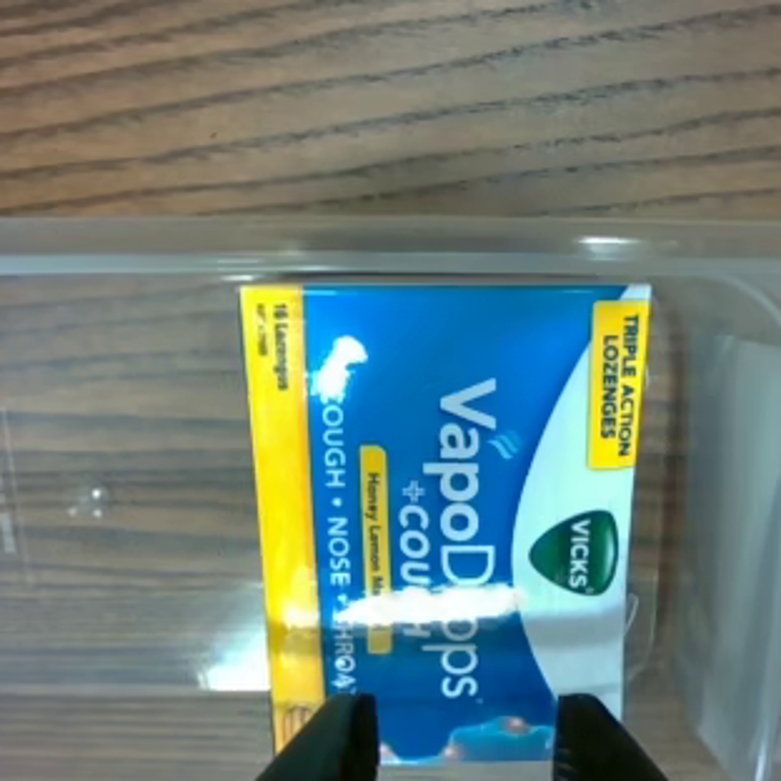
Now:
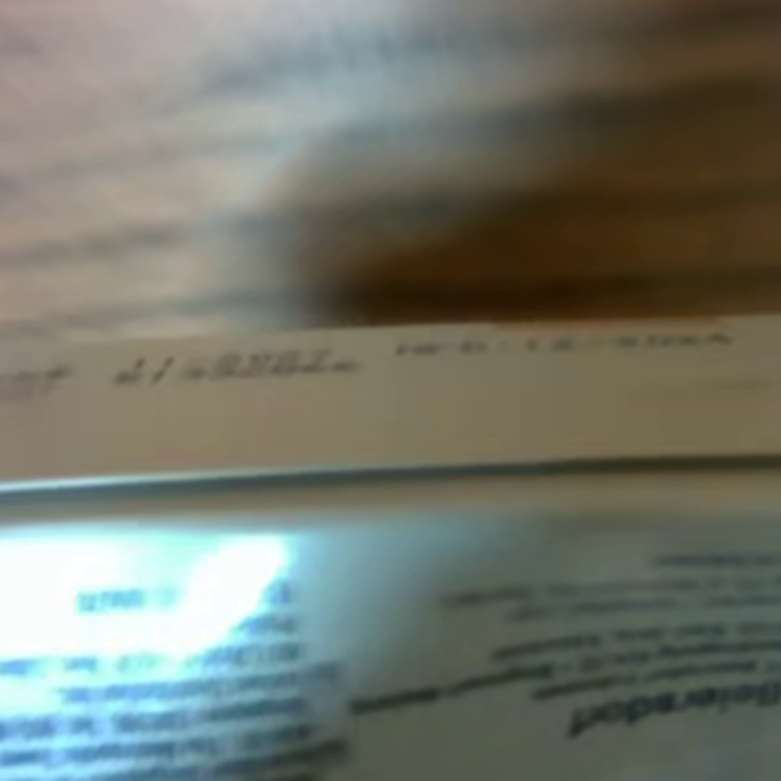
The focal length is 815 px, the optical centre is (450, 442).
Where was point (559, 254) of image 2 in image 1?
out of view
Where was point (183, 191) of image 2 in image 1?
out of view
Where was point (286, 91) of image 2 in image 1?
out of view
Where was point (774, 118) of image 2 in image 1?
out of view
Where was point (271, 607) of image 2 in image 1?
out of view
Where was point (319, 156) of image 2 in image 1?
out of view
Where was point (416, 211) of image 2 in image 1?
out of view
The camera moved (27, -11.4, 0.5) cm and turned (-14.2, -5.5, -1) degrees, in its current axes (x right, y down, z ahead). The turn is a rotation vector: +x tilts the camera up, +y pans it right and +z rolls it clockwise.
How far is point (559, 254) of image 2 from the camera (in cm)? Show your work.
Match in image 1: out of view, so can't triangulate
Depth: about 10.9 cm
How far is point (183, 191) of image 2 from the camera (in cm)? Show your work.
Match in image 1: out of view, so can't triangulate
Depth: about 11.1 cm
